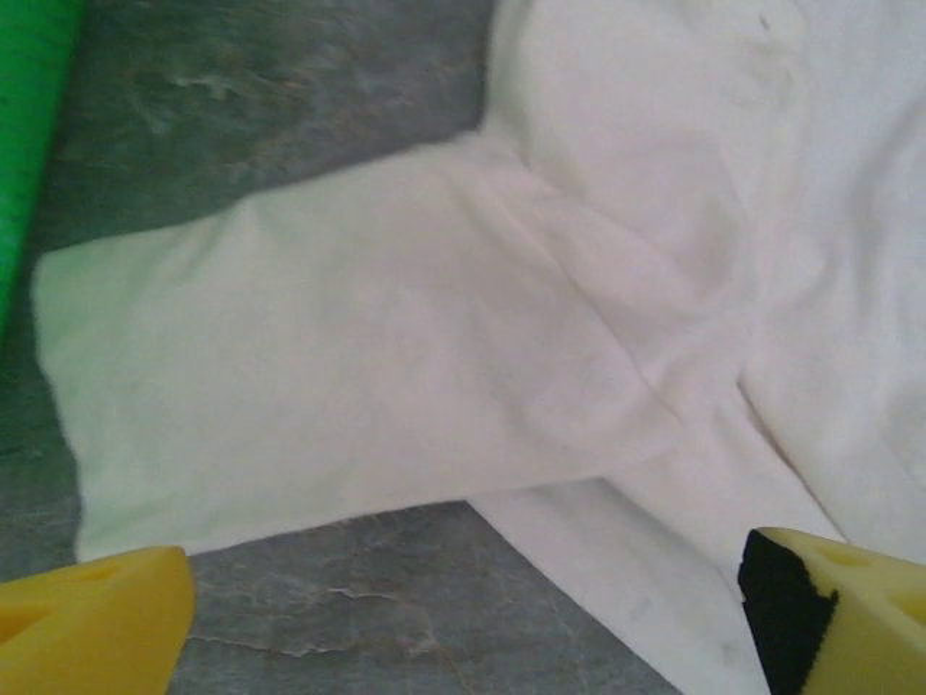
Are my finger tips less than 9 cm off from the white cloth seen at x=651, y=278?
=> No.
